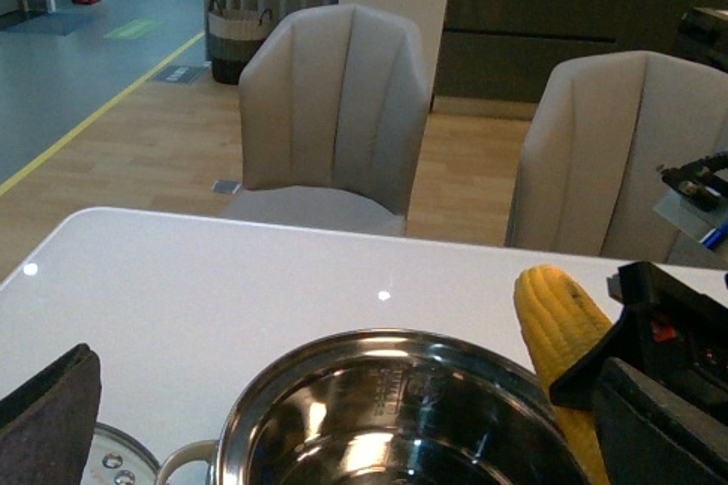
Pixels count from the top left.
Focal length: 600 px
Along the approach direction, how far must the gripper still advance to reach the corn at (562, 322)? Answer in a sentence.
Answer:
Counting only the direction the gripper points, the corn at (562, 322) is ahead of the jaw tips by 0.161 m.
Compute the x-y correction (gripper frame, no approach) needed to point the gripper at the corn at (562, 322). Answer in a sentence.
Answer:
In the end effector's frame, pointing the fingers straight at the corn at (562, 322) calls for a shift of 0.128 m to the right and 0.113 m down.
